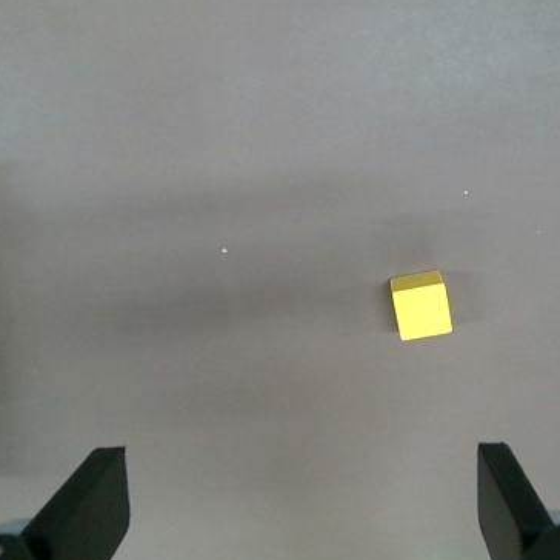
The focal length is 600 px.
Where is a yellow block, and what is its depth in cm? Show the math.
Location: (422, 310)
Opposite edges: (416, 275), (426, 335)
Span in pixels = √((426 - 416)² + (335 - 275)²) = 61 px
True span ≈ 5.9 cm
Distance = focal length · true span / span in pixels = 600 · 5.9 / 61 = 58.0 cm
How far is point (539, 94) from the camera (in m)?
0.557
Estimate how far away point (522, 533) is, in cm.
11.5
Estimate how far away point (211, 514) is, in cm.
67.8
